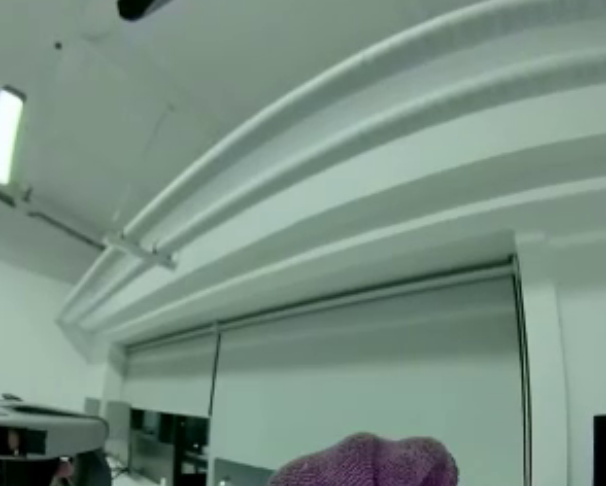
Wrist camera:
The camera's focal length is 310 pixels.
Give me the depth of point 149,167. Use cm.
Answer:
Maybe 298.7 centimetres.
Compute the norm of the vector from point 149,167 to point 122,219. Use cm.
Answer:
I get 104.1 centimetres.
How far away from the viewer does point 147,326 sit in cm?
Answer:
Estimated at 242.6 centimetres.
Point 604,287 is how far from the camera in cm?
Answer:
Maybe 61.6 centimetres.
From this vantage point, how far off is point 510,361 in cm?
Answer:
84.3 centimetres or so.
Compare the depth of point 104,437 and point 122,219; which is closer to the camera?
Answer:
Point 104,437, it seems.
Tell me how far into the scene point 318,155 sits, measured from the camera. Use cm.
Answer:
It's about 107.1 centimetres away.
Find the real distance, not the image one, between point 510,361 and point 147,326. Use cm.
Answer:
Just about 255.1 centimetres.
